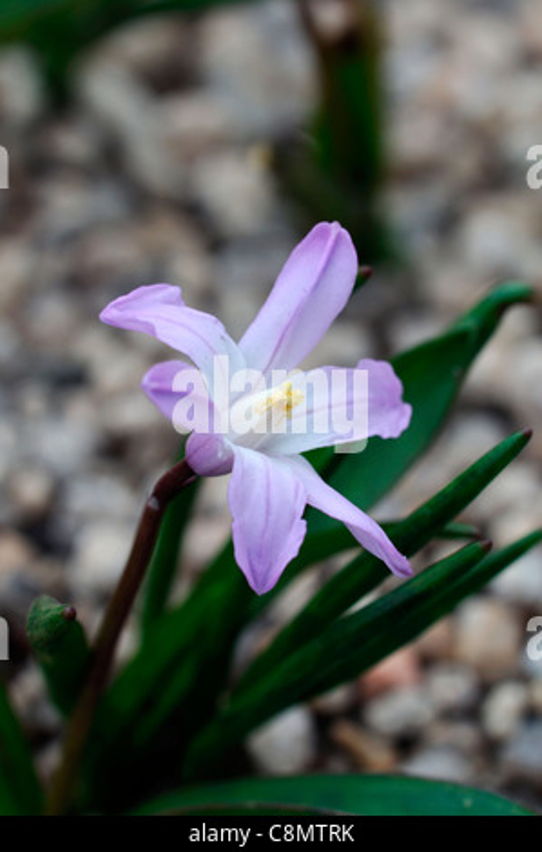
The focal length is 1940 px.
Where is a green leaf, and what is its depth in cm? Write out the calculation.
Location: (339, 798)
Edge pixels: (144, 805), (528, 813)
Size in the image = √((528 − 144)² + (813 − 805)²) = 384 px
Physical size ≈ 4.2 cm
Distance = focal length × physical size ÷ size in the image = 1940 × 4.2 ÷ 384 = 21.2 cm
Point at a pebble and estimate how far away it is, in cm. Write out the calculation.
Location: (488, 637)
Edge pixels: (475, 599), (501, 677)
Size in the image = √((501 − 475)² + (677 − 599)²) = 82 px
Physical size ≈ 1.2 cm
Distance = focal length × physical size ÷ size in the image = 1940 × 1.2 ÷ 82 = 28.4 cm
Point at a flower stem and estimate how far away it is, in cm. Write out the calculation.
Location: (113, 635)
Edge pixels: (48, 813), (182, 461)
Size in the image = √((182 − 48)² + (813 − 461)²) = 377 px
Physical size ≈ 4.0 cm
Distance = focal length × physical size ÷ size in the image = 1940 × 4.0 ÷ 377 = 20.6 cm
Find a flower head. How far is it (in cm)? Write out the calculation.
Location: (272, 405)
Edge pixels: (280, 274), (298, 550)
Size in the image = √((298 − 280)² + (550 − 274)²) = 277 px
Physical size ≈ 2.7 cm
Distance = focal length × physical size ÷ size in the image = 1940 × 2.7 ÷ 277 = 18.9 cm
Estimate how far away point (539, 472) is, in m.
0.30
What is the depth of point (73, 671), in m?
0.21
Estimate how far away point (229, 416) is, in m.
0.19
